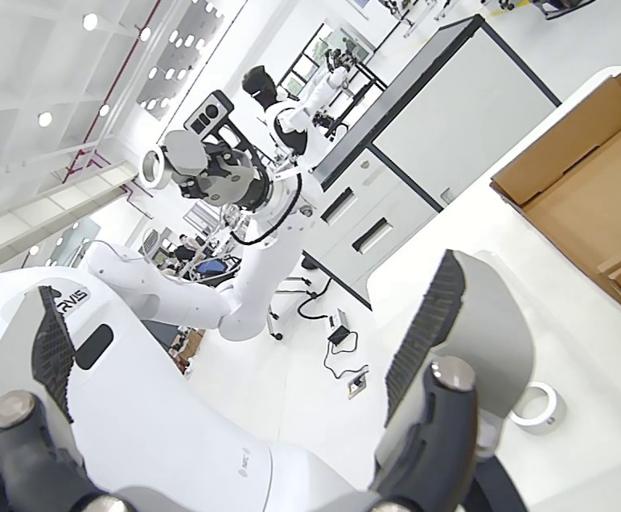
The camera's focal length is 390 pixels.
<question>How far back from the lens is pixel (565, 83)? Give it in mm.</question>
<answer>2398 mm</answer>
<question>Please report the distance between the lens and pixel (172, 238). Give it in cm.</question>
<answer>554.1 cm</answer>
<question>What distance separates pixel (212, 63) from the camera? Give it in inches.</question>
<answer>219.0 in</answer>
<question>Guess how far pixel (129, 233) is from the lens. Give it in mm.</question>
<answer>5562 mm</answer>
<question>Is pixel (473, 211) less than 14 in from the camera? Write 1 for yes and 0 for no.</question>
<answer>0</answer>
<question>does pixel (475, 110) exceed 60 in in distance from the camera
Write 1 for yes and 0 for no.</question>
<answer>0</answer>
